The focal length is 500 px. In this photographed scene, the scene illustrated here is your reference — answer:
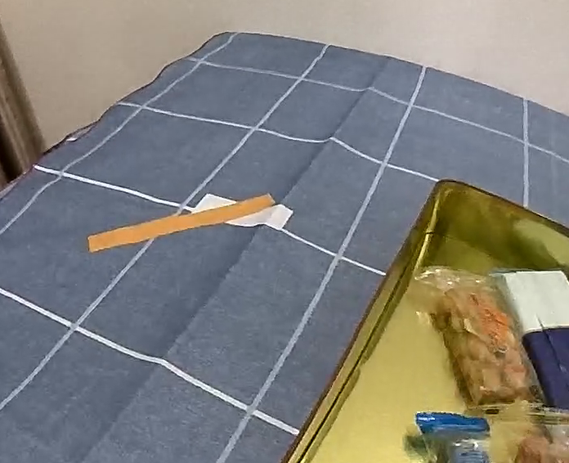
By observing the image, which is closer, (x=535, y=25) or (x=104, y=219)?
(x=104, y=219)

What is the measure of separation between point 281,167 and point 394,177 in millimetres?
92

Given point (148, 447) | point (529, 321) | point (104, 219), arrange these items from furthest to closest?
point (104, 219)
point (529, 321)
point (148, 447)

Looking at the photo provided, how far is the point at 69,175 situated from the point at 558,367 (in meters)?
0.395

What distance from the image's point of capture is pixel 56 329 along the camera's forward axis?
283 mm

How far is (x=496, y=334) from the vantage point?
266mm

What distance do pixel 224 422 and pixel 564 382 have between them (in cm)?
19.5

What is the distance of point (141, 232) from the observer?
35.0 cm

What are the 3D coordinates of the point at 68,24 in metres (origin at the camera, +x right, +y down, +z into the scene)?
(-0.344, -0.377, 0.767)

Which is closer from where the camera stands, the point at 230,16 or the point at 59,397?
the point at 59,397

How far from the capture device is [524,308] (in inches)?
11.29

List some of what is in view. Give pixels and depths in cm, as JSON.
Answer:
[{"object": "white-and-navy packet", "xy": [553, 334], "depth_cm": 27.2}, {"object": "gold tin", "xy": [365, 391], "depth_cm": 25.5}, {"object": "orange strip", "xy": [181, 225], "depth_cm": 35.6}, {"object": "table", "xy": [87, 358], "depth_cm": 26.7}, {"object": "blue-wrapped candy", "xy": [459, 460], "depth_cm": 20.7}]

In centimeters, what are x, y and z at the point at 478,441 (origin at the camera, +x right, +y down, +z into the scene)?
(10.0, 9.5, 21.9)

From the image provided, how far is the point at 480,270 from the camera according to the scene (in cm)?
32.7

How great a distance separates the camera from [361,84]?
537 millimetres

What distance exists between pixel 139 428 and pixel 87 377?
0.049 metres

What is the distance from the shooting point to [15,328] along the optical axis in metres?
0.283

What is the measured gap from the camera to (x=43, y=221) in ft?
1.187
